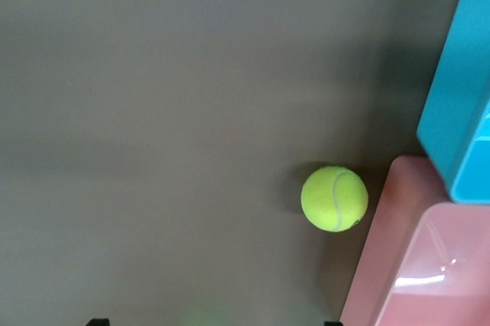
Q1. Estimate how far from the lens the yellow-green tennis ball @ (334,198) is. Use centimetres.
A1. 35.1 centimetres

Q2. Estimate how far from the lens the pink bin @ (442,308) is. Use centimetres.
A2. 51.2 centimetres

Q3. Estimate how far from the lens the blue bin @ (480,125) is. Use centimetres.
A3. 25.1 centimetres

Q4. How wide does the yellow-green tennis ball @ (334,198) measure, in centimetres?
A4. 6.6 centimetres

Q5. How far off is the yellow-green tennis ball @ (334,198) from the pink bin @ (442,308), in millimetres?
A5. 298 millimetres

